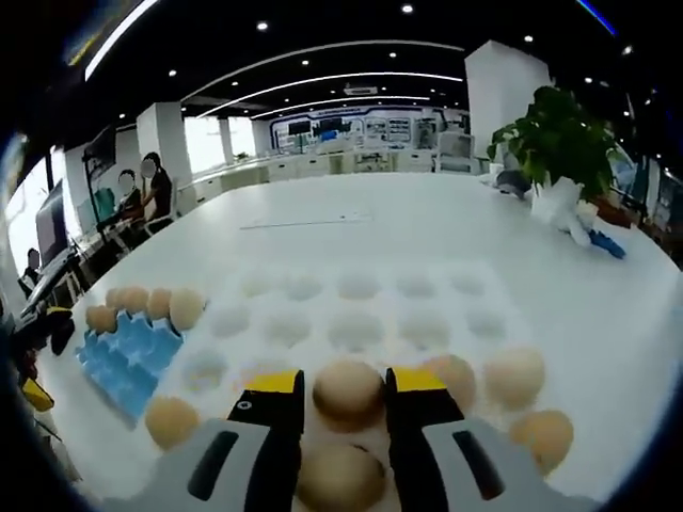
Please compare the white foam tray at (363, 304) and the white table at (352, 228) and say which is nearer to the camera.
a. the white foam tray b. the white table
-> a. the white foam tray
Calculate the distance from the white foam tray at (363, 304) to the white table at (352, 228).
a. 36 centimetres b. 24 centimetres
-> b. 24 centimetres
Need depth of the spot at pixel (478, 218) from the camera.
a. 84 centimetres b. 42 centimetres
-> b. 42 centimetres
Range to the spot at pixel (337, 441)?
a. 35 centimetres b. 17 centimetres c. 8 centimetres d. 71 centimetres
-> c. 8 centimetres
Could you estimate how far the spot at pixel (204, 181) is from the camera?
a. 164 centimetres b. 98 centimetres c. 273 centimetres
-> c. 273 centimetres
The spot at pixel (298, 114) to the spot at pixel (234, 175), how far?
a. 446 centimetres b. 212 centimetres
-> a. 446 centimetres
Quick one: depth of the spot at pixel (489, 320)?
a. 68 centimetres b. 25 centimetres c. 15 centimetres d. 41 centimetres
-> c. 15 centimetres
